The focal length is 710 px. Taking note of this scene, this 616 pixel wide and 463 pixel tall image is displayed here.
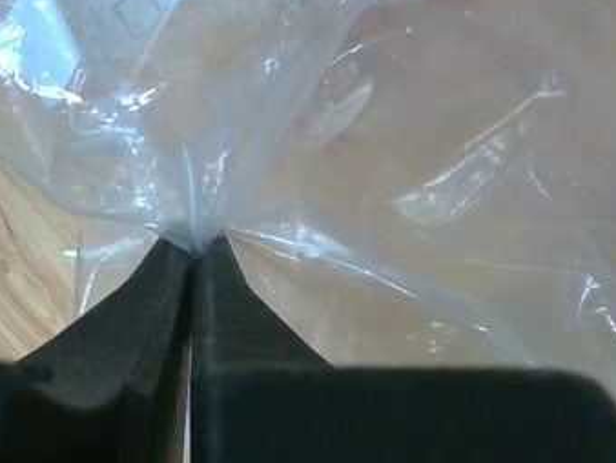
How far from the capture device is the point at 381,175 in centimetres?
25.9

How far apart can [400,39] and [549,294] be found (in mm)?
102

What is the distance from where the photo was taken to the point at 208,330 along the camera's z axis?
0.09m

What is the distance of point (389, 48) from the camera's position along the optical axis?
0.830 feet

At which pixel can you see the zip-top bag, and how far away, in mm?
[378, 30], 253 mm

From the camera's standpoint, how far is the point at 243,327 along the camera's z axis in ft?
0.30

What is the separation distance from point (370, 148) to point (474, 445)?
8.99 inches

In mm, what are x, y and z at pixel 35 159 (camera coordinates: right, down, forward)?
(-109, -29, 273)

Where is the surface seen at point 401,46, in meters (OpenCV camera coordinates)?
(0.033, -0.066, 0.252)

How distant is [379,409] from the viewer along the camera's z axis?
0.03 meters

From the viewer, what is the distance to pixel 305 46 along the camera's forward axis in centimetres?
25.8

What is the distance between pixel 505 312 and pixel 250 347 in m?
0.19

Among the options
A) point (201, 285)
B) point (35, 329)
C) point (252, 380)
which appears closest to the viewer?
point (252, 380)

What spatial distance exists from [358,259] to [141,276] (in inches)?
6.18

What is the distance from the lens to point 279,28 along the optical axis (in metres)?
0.26

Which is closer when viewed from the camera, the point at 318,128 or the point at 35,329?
the point at 318,128

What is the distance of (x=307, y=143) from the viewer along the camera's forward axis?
0.26 m

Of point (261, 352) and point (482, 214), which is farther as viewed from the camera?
point (482, 214)
